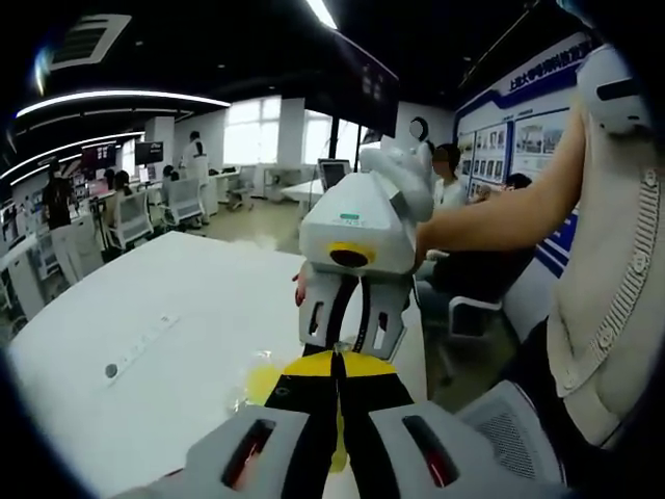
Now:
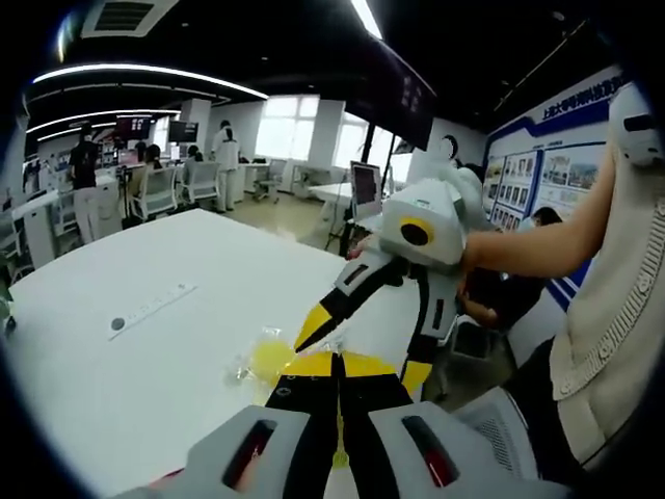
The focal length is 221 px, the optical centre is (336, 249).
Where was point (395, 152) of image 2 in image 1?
[363, 142]
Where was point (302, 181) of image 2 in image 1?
[275, 184]
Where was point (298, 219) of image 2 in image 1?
[275, 223]
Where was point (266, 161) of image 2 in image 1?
[236, 169]
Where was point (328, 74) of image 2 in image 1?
[287, 73]
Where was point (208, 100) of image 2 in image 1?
[170, 116]
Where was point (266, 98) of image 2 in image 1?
[228, 105]
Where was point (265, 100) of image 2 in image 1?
[227, 108]
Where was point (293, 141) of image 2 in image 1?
[260, 145]
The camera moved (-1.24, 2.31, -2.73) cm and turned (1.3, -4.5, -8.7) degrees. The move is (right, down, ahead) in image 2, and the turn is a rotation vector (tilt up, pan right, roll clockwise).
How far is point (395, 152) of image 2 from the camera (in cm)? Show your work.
In image 1: (363, 142)
Lens distortion: too large to triangulate
Depth by eye ≈ 174.6 cm
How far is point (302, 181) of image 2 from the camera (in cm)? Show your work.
In image 1: (275, 184)
Lens distortion: small
Corrected for the turn = (275, 184) rotated by (-1.3, 4.5, 8.7) degrees = (303, 183)
Shift in y = 183 - 181 = 2 px, too small to triangulate
Depth by eye ≈ 483.9 cm
